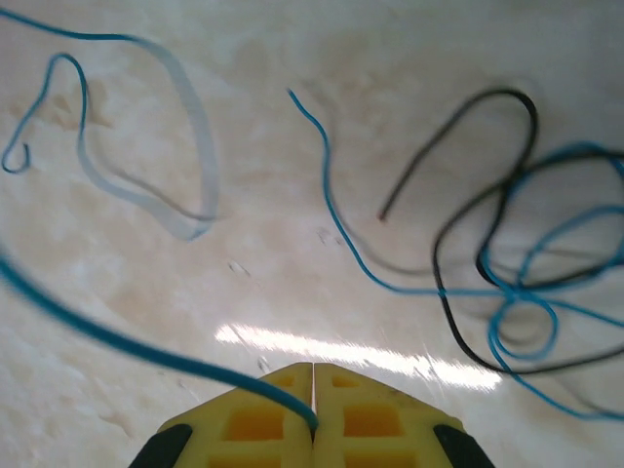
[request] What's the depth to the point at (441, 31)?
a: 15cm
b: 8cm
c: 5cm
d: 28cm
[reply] a
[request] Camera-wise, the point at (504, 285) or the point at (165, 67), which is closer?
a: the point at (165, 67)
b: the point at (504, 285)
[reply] b
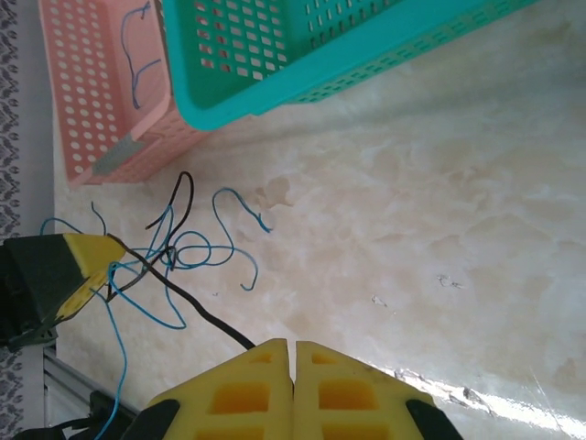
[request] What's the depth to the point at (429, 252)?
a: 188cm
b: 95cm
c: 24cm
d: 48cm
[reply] c
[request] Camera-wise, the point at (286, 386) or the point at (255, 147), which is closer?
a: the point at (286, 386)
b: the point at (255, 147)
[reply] a
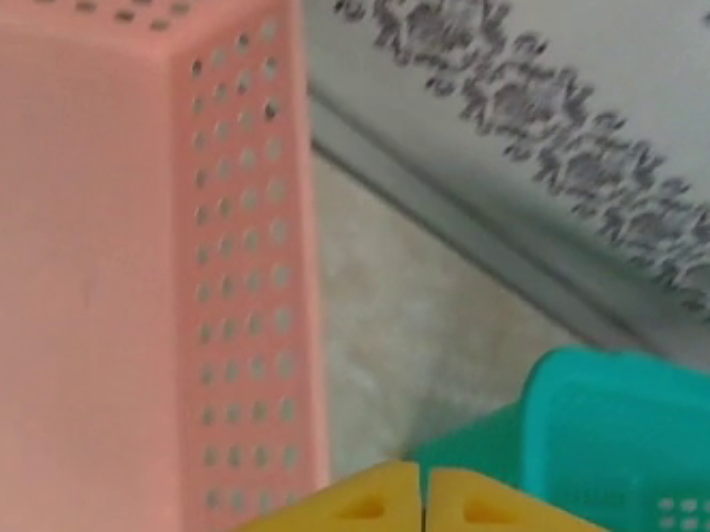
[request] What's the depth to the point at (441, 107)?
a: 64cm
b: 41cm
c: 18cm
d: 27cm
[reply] b
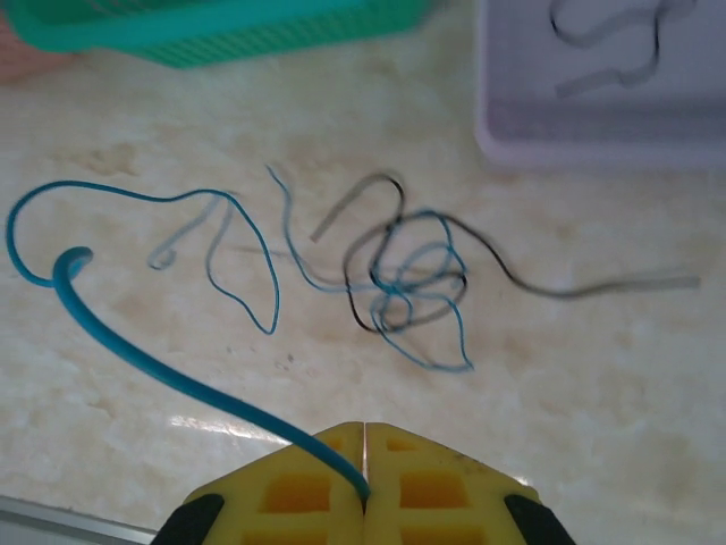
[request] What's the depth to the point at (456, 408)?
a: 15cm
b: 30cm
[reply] b
